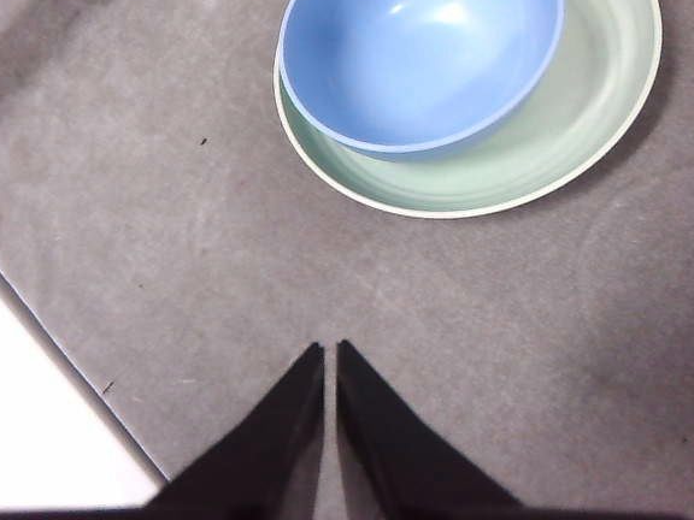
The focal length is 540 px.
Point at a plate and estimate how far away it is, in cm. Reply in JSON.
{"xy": [583, 111], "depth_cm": 27.4}
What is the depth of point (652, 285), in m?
0.248
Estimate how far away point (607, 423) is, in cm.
23.6
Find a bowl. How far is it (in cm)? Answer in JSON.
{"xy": [421, 40], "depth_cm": 31.5}
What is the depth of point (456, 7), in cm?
30.9
